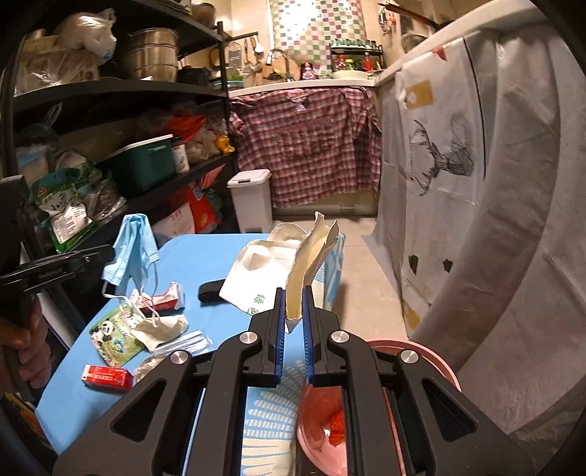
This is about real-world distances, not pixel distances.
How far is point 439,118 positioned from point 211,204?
1057mm

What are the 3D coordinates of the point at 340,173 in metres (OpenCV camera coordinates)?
(0.263, -0.367, 1.191)

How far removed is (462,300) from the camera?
281 mm

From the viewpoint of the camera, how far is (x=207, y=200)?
106.6 centimetres

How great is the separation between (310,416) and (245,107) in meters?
1.311

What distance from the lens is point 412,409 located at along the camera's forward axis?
0.136ft

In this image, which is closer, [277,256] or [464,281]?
[277,256]

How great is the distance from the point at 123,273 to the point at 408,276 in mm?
686

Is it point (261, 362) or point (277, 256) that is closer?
point (261, 362)

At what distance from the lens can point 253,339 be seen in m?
0.075

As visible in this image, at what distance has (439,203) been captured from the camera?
413 mm

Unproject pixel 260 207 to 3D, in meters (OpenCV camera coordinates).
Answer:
(-0.167, -0.171, 1.148)

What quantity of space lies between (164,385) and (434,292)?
0.580 metres

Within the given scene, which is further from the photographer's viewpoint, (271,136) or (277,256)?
(271,136)

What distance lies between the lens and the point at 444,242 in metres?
0.420

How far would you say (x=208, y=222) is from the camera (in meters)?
1.037

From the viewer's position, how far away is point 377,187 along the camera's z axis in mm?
1130

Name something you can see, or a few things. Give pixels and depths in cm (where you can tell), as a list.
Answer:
- paper bag (271, 271): 21.4 cm
- pink bin (434, 360)
